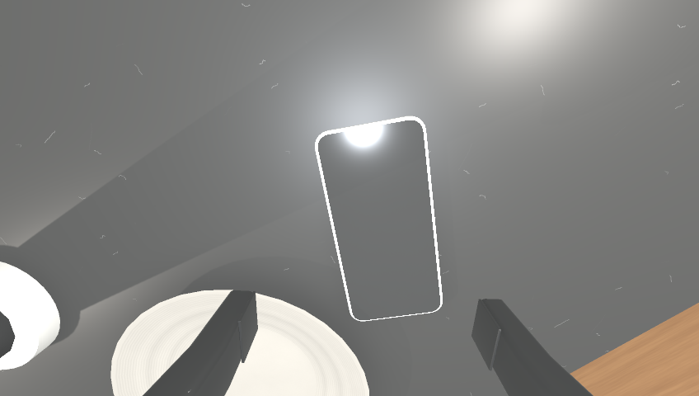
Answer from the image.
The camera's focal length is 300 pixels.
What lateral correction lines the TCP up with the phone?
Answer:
1.5 cm right.
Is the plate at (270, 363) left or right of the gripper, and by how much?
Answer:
7.2 cm left.
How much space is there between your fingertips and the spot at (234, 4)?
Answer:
Approximately 18.0 cm.
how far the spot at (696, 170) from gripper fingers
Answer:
Approximately 23.5 cm.
